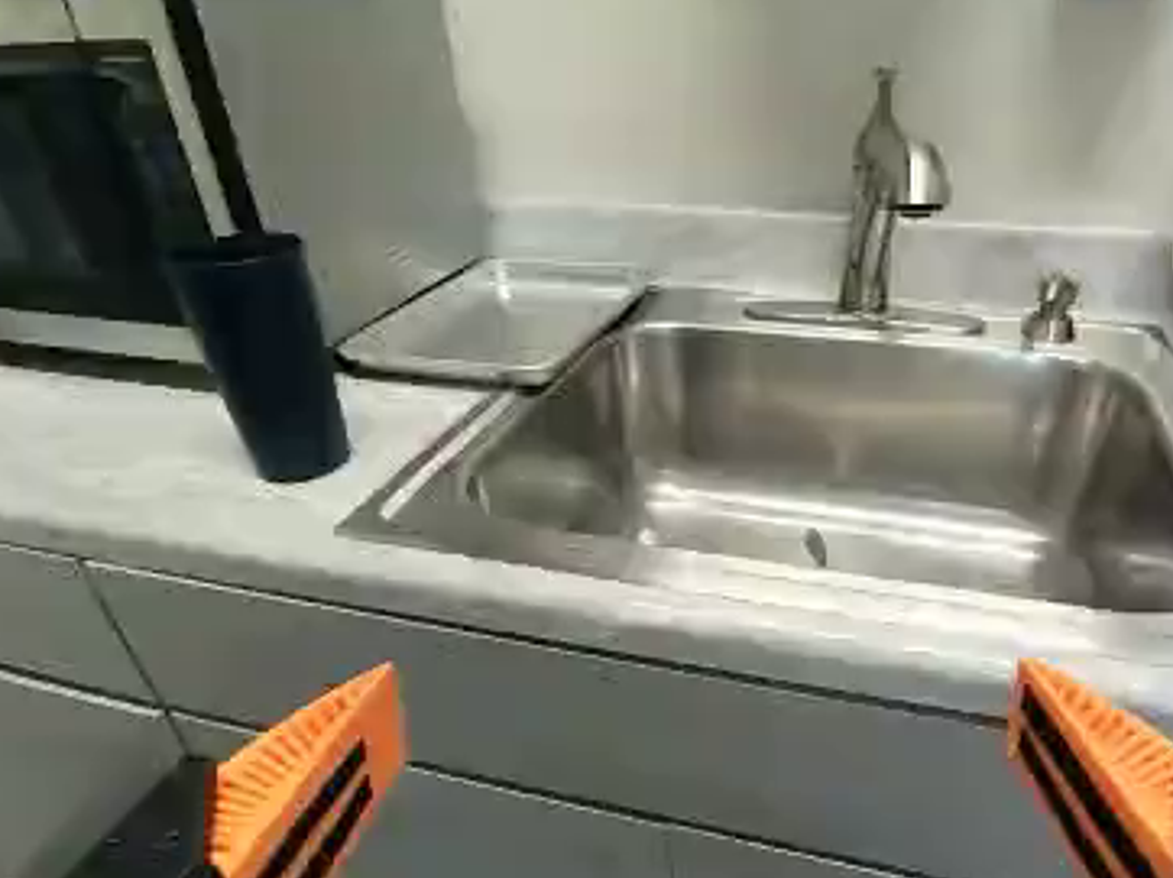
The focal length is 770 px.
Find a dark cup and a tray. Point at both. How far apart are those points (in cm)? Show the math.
Dark cup: at (241, 289), depth ≈ 50.0 cm
Tray: at (510, 322), depth ≈ 85.9 cm
Offset across the image ≈ 10.8 cm
Depth offset = 85.9 − 50.0 = 35.9 cm
Distance = √(offset across the image² + depth offset²) = √(10.8² + 35.9²) = 37.5 cm
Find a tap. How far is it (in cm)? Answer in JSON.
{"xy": [899, 170], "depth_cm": 60.3}
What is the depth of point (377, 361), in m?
0.745
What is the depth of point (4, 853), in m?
0.931
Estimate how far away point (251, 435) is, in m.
0.565
